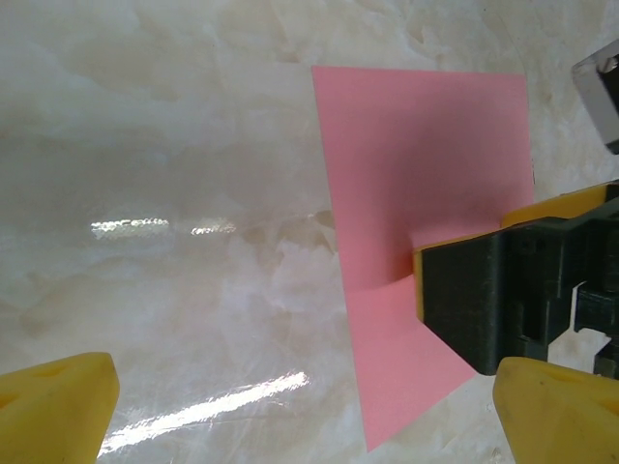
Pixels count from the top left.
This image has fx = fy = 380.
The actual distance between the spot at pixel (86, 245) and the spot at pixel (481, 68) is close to 24.0 centimeters.
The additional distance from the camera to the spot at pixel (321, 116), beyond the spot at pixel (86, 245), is 4.9 centimeters.
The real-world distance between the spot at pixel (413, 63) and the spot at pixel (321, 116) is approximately 7.2 centimeters.
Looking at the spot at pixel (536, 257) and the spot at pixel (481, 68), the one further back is the spot at pixel (481, 68).
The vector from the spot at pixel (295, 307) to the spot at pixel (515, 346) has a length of 8.5 centimeters.
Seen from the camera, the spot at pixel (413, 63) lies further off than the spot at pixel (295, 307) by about 3.6 centimeters.
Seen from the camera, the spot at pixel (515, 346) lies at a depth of 13.4 centimeters.
